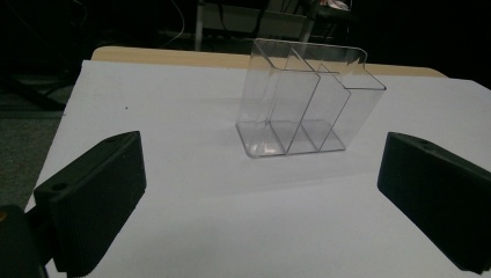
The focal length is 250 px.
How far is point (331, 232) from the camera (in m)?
0.214
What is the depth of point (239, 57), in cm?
48.3
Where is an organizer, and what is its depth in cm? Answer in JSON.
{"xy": [313, 93], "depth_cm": 22.4}
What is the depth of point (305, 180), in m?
0.254
